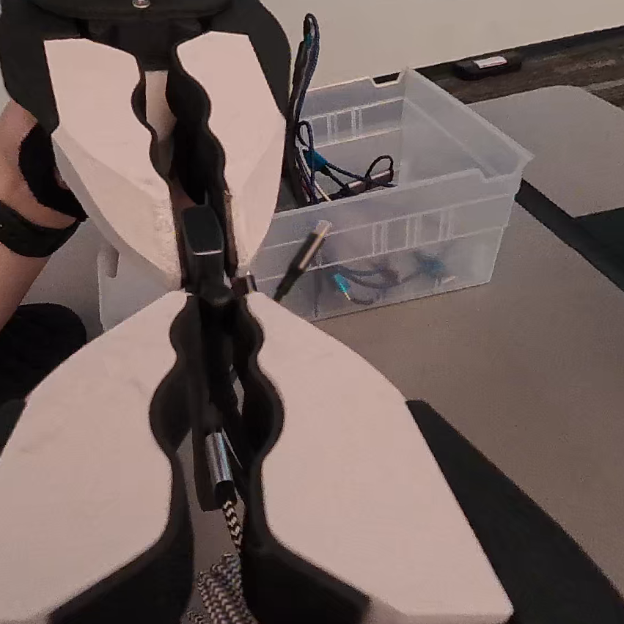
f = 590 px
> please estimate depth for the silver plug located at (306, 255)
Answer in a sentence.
Its depth is about 383 millimeters.
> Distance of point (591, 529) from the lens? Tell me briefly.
308 millimeters, roughly.
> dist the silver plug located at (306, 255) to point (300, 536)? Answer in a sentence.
They're about 317 millimeters apart.
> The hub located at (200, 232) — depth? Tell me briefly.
Close to 144 millimeters.
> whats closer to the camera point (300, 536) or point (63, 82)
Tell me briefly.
Point (300, 536), by the look of it.
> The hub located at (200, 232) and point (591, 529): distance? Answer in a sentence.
It's about 262 millimeters.
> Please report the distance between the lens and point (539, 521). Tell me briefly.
79 millimeters.
